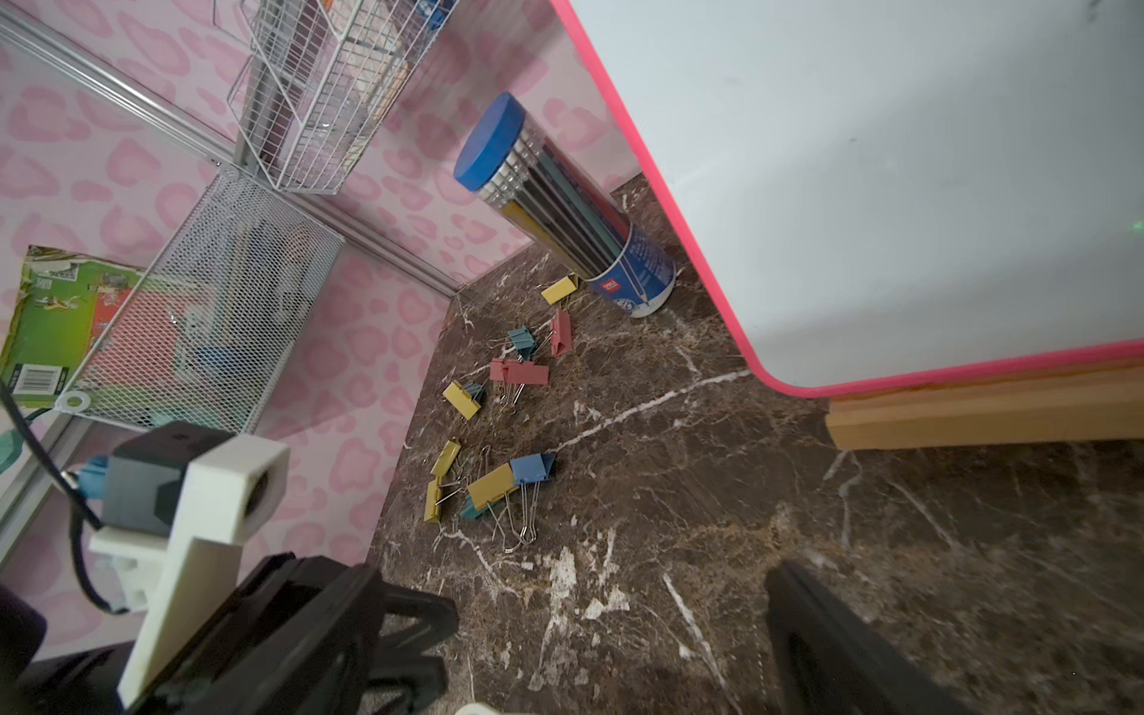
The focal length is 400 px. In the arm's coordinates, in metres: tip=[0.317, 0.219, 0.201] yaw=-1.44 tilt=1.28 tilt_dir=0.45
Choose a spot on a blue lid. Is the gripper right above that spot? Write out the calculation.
Blue lid: at (494, 135)
Where the gripper would land: (845, 648)
Offset right in the image ≈ -0.044 m
Offset up in the image ≈ 0.249 m
Image right, in the arm's axes = (cos(yaw), sin(yaw)) = (cos(-1.44), sin(-1.44)) = (0.130, -0.991)
Image up, in the arm's axes = (-sin(yaw), cos(yaw)) = (0.991, 0.130)
Move = offset right × image right + offset up × image up = -0.044 × (0.130, -0.991) + 0.249 × (0.991, 0.130) = (0.241, 0.076) m
New position = tip + move = (0.317, 0.219) + (0.241, 0.076) = (0.558, 0.295) m
Length of the move = √(0.241² + 0.076²) = 0.253 m
Lined up (within 0.02 m)? 0.253 ≥ 0.02, so no
